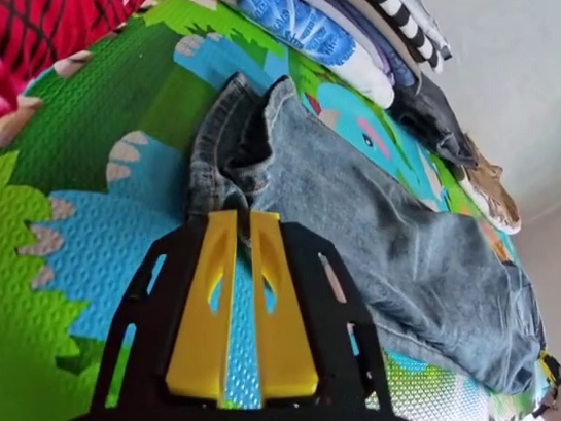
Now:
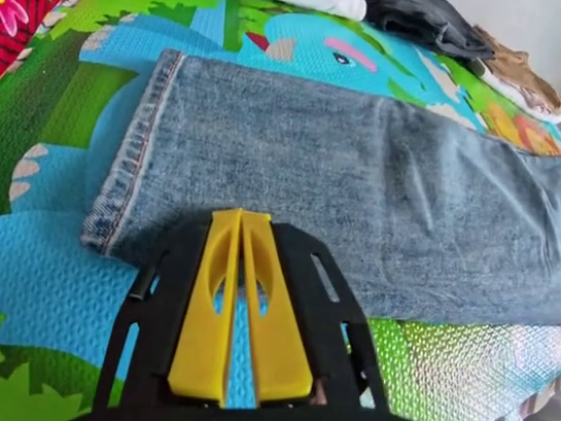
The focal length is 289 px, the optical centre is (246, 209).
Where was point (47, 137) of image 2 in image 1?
[147, 128]
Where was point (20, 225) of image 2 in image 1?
[117, 211]
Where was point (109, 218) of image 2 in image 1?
hidden
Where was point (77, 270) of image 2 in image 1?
hidden
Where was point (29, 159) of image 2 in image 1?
[129, 143]
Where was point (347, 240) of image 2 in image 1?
[368, 294]
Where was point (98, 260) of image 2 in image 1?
hidden
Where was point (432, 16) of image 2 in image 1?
[440, 122]
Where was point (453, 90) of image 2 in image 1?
[438, 189]
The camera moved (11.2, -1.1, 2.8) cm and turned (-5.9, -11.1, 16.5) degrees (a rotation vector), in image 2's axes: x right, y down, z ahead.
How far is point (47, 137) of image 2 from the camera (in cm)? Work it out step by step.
Match in image 1: (147, 128)
Lens distortion: too large to triangulate
Estimated depth ≈ 20.8 cm
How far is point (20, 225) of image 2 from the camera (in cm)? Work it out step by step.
Match in image 1: (117, 211)
Lens distortion: too large to triangulate
Estimated depth ≈ 16.9 cm
